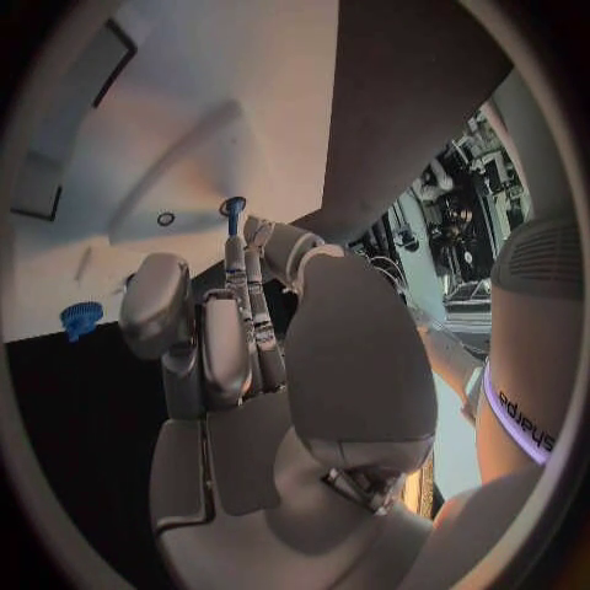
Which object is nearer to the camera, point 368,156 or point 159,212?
point 159,212

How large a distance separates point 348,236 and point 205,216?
450 mm

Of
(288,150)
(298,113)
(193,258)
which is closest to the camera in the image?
(298,113)

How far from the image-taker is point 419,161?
0.523 ft

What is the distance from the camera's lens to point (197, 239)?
135mm

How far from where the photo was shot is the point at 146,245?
0.324ft

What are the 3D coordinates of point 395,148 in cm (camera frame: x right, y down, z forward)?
(10.9, -12.3, 12.6)

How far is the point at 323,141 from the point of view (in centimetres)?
9.8

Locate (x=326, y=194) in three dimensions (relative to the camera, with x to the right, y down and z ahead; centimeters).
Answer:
(4.3, -9.6, 18.1)

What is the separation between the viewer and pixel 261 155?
88 mm

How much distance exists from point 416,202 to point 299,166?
109.75 inches

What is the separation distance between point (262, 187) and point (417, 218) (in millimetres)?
2705

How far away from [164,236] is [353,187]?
0.211m

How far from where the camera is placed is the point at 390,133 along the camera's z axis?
0.104 meters

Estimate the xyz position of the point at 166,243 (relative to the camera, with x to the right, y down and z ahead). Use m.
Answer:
(-0.104, -0.034, 0.113)

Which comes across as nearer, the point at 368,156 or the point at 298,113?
the point at 298,113

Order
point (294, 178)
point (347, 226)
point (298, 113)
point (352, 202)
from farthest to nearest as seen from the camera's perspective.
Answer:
point (347, 226), point (352, 202), point (294, 178), point (298, 113)

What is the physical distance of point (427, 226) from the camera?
190.2 cm

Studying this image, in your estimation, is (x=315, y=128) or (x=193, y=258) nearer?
(x=315, y=128)

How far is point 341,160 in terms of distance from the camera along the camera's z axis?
5.01 inches

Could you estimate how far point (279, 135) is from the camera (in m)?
0.080

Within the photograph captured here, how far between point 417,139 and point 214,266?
0.292 metres

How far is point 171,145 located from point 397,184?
0.984ft
